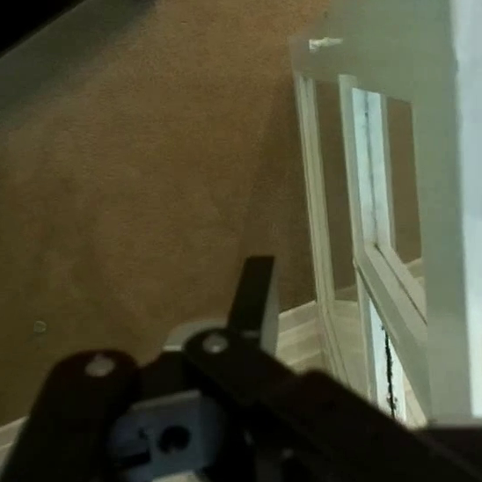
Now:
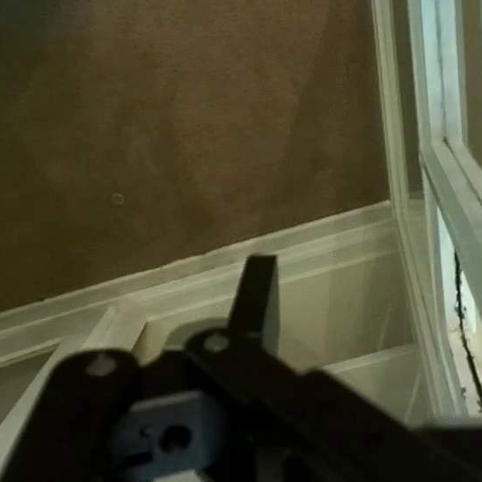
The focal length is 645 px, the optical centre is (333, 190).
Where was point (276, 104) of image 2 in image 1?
[197, 218]
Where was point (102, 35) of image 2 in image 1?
[19, 166]
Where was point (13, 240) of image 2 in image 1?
out of view
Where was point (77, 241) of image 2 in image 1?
out of view
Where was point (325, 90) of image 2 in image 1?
[244, 200]
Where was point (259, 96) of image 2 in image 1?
[179, 212]
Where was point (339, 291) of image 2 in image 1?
hidden
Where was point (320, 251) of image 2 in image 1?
hidden
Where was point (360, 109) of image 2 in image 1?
[278, 216]
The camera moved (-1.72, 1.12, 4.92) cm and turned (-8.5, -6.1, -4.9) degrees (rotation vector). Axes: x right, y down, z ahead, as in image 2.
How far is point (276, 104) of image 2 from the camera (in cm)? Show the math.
In image 1: (197, 218)
Lens distortion: small
Without the rotation = (197, 218) rotated by (8.5, 6.1, 4.9) degrees = (269, 114)
Parallax in y = 114 - 104 = 10 px
Pixels from centre = 114 - 190 = -76 px
Depth = (focal length * move down - pixels from centre * move ahead) / parallax = (645 * 1.12 - (-76) * 4.92) / 10 = (722.4 - (-373.92)) / 10 = 1096.32 / 10 = 109.6 cm
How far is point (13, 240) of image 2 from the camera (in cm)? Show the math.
In image 1: out of view, so can't triangulate
Depth by eye: about 118.7 cm
